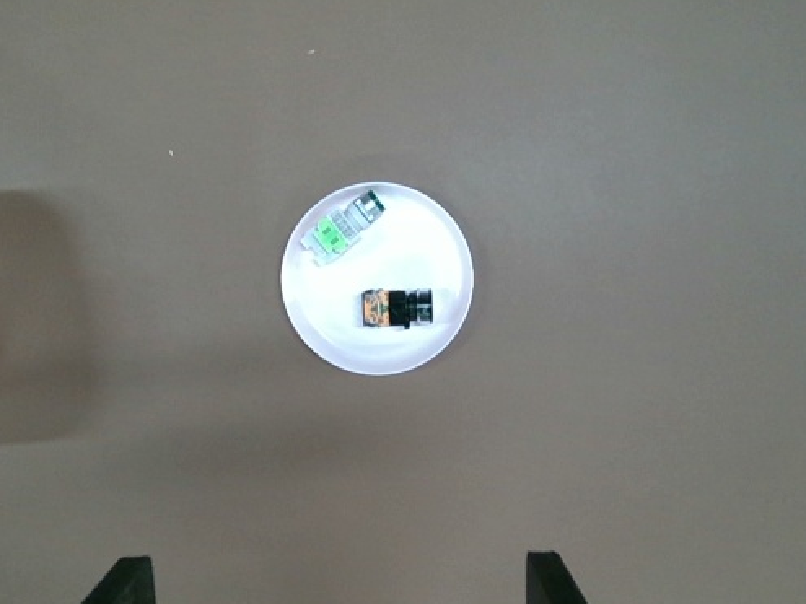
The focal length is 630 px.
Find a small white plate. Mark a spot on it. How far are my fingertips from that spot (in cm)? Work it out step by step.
Where the fingertips would meet: at (340, 565), depth ~ 16.4 cm
Small white plate: at (416, 248), depth ~ 61.3 cm
Ahead = object depth - fingertip depth = 61.3 - 16.4 = 44.9 cm
Right of the fingertips ~ 4.4 cm
Down from the fingertips ~ -14.5 cm
Total distance = sqrt(ahead**2 + right**2 + down**2) = sqrt(44.9**2 + 4.4**2 + (-14.5)**2) = 47.4 cm
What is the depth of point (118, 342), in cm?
64.4
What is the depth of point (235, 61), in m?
0.601
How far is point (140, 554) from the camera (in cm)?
67.3
